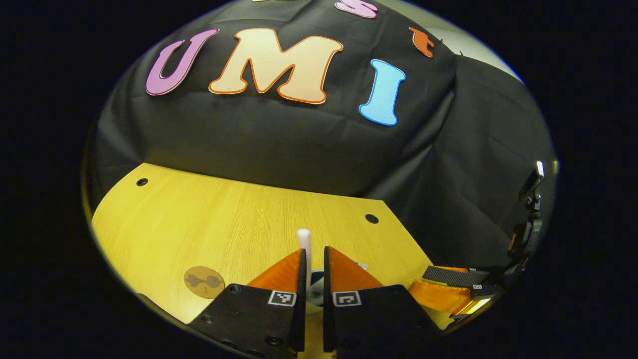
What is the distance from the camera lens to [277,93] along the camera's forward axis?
39.0 cm

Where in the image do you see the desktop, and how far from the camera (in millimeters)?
(210, 224), 328 millimeters

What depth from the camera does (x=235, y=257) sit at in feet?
0.911

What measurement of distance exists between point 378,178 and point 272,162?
448 millimetres

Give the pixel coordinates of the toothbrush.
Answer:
[304,237]

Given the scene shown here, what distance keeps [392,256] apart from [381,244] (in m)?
0.061

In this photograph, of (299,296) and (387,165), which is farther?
(387,165)

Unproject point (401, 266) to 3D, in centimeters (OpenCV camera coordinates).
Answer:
(24.2, 27.9, 35.7)

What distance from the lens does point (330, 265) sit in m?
0.106

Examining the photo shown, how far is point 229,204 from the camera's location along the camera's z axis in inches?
16.62

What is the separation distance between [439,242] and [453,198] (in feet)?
0.867

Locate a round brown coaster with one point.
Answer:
[204, 281]

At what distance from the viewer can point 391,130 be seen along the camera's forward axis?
53.2 cm

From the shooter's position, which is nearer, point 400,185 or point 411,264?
point 411,264

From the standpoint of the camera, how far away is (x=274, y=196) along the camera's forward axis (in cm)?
53.2

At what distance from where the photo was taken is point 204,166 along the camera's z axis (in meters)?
0.465

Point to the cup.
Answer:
[315,289]

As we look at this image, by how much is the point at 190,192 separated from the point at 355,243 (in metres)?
0.540

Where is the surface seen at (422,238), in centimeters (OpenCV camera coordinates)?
(58.4, 35.7, 70.5)

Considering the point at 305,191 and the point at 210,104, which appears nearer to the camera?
the point at 210,104

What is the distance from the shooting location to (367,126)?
20.08 inches
